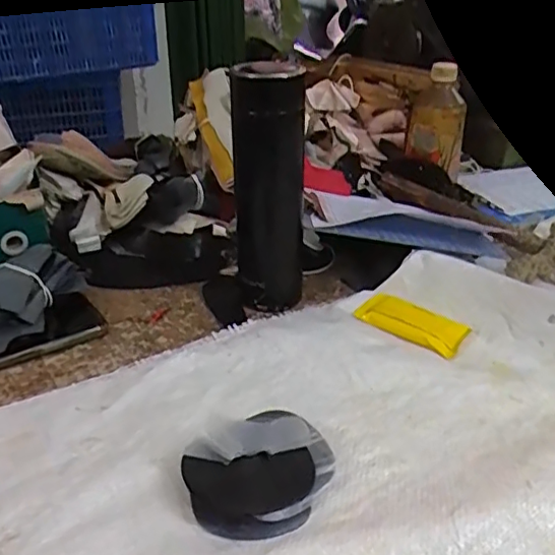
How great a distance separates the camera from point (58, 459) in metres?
0.41

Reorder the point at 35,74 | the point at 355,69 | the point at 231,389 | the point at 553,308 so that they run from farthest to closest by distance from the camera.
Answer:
the point at 35,74 → the point at 355,69 → the point at 553,308 → the point at 231,389

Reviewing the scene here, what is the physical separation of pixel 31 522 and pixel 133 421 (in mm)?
103

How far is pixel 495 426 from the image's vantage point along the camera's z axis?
45.0 cm

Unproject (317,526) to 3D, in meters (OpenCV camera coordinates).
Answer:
(0.025, 0.152, 0.364)

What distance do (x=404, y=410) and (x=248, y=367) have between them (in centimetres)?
13.2

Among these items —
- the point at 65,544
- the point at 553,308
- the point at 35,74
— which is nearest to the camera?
the point at 65,544

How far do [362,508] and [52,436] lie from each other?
0.22m

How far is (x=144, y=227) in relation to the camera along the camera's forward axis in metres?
0.69

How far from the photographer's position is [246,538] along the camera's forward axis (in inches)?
14.14

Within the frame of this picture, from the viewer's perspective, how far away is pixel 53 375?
1.627ft

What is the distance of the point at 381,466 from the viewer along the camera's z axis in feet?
1.36

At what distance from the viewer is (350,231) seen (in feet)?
2.00

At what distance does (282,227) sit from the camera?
566 mm

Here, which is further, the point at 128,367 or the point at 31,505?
the point at 128,367

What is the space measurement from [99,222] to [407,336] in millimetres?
380

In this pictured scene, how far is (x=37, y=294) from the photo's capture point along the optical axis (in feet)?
1.78

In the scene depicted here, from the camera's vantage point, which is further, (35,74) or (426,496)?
(35,74)

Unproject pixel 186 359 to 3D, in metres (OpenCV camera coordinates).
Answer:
(-0.077, 0.070, 0.505)

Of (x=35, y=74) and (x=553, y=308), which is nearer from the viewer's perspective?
(x=553, y=308)

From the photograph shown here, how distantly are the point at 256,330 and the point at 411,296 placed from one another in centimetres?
16.9

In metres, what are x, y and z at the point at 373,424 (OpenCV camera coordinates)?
(0.073, 0.111, 0.449)

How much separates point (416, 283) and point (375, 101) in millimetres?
356
